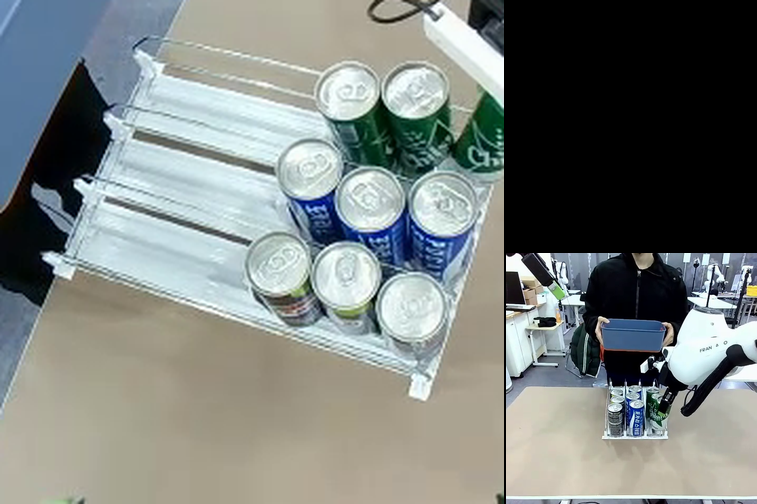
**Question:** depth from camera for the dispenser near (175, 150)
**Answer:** Its depth is about 749 mm.

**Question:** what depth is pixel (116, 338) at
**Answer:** Pixel (116, 338) sits about 709 mm away.

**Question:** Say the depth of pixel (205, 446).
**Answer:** 663 mm or so.

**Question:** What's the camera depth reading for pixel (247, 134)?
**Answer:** That's 737 mm.

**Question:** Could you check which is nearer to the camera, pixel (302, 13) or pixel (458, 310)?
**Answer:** That would be pixel (458, 310).

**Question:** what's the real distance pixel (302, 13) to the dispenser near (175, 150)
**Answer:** Roughly 197 mm.

